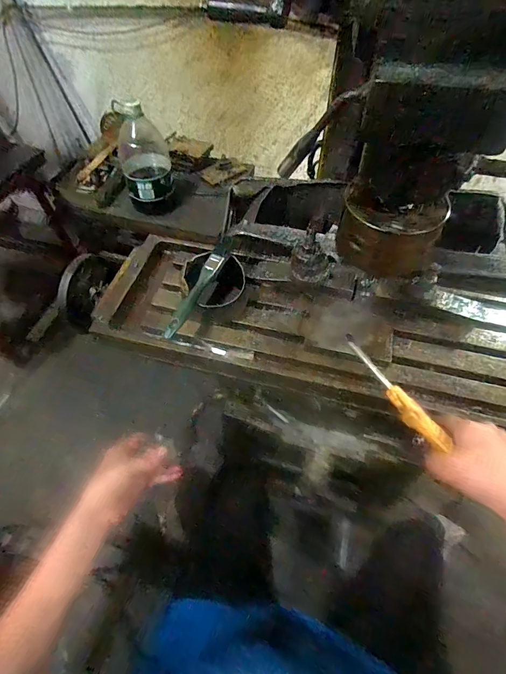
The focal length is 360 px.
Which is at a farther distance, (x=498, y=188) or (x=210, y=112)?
(x=210, y=112)

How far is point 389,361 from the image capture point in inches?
21.00

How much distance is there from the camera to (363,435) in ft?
2.13

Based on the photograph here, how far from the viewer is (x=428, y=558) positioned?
2.062 feet

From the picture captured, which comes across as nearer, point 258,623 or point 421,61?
point 421,61

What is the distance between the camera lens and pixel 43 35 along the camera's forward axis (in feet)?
4.96

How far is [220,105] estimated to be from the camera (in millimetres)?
1582

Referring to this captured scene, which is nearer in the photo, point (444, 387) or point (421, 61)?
point (421, 61)

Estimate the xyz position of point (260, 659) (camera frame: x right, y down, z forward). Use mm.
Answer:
(10, 434, 486)

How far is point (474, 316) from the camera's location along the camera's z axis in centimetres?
55.5

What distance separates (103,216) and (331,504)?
140.6 centimetres

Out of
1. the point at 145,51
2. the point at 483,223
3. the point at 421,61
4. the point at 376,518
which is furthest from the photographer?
the point at 145,51

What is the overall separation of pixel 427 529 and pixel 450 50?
682 mm

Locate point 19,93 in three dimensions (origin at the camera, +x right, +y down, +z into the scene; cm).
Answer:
(-106.6, -111.5, 165.3)

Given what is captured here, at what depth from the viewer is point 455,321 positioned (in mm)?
571

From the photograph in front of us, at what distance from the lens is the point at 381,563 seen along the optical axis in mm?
633

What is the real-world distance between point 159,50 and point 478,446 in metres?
1.79

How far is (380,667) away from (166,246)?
74.7cm

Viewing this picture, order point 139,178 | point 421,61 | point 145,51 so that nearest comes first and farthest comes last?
1. point 421,61
2. point 139,178
3. point 145,51

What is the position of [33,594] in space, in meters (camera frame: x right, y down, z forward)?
(-0.220, 0.258, 0.362)

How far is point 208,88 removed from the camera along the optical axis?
5.083 ft

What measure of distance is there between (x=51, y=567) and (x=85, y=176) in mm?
1519

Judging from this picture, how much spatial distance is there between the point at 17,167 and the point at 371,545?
5.450 ft
